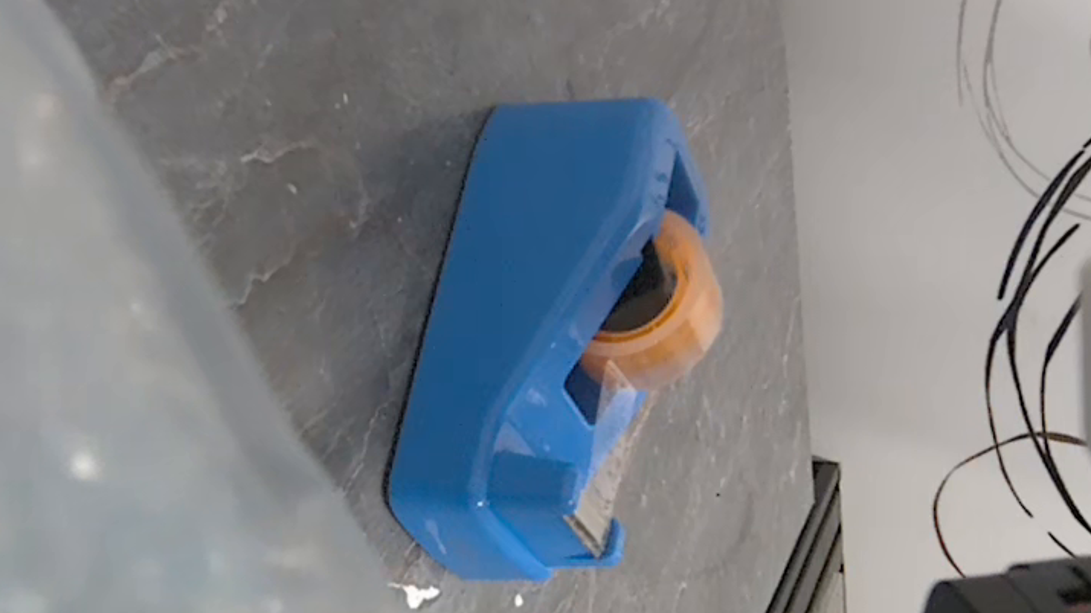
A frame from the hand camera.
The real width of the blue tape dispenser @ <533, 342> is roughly 3 in.
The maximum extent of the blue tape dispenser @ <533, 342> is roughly 5 in.
